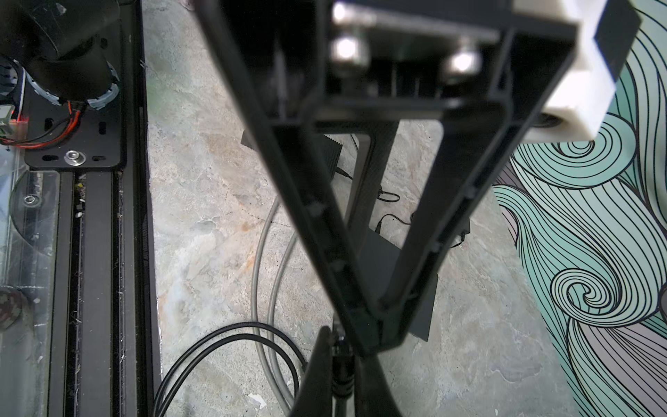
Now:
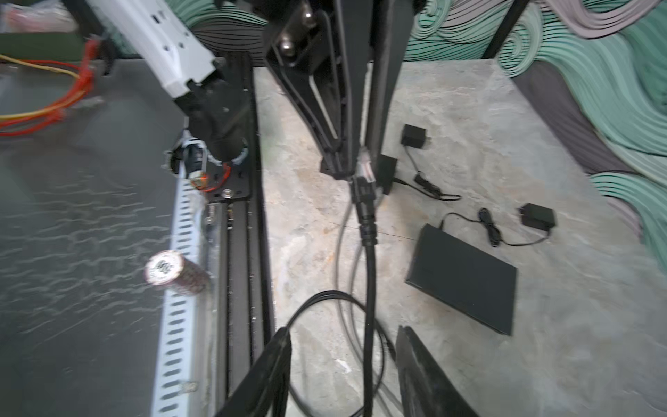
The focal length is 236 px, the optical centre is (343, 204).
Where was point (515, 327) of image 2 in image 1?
[430, 329]
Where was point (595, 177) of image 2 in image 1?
[496, 188]
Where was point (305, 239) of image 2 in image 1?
[213, 238]
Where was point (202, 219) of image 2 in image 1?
[15, 198]
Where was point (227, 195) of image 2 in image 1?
[75, 161]
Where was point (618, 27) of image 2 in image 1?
hidden
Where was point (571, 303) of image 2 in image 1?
[469, 301]
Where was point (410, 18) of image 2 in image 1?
moved
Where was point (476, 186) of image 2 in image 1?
[412, 185]
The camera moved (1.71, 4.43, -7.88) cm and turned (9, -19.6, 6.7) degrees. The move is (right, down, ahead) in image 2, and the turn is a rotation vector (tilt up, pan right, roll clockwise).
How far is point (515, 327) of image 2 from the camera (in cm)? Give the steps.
Match in image 1: (430, 329)
Lens distortion: small, but non-square pixels can throw off triangulation
Depth ≈ 36.5 cm
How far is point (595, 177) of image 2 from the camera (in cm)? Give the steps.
Match in image 1: (496, 188)
Lens distortion: small
Without the rotation = (496, 188) rotated by (-9, 19.6, -6.7) degrees = (647, 196)
Disparity in x = 647 - 595 = 52 px
Pixels from centre = 647 - 343 = 304 px
Depth = (focal length · move right - pixels from centre · move ahead) / disparity = (236 · 1.71 - 304 · (-7.88)) / 52 = (403.56 - (-2395.52)) / 52 = 2799.08 / 52 = 53.8 cm
